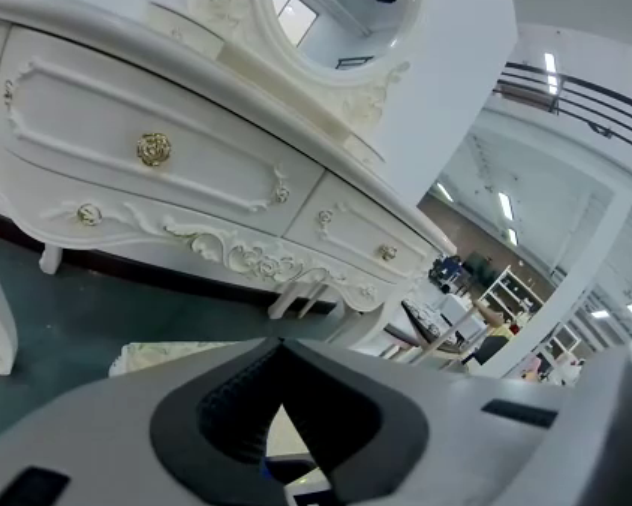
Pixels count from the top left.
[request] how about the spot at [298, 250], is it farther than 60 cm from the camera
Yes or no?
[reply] no
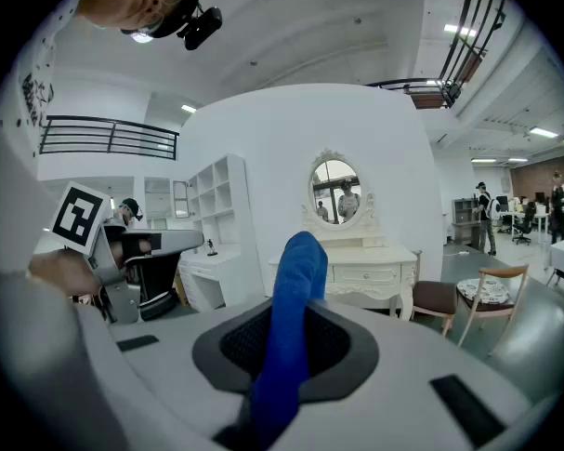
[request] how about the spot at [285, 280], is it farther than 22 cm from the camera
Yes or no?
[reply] no
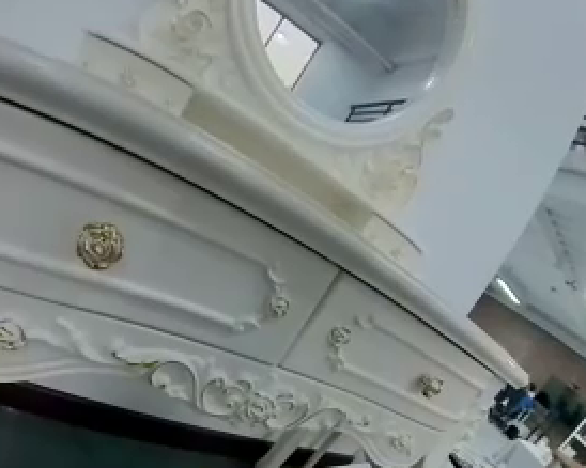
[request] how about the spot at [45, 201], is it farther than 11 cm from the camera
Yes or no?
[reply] yes
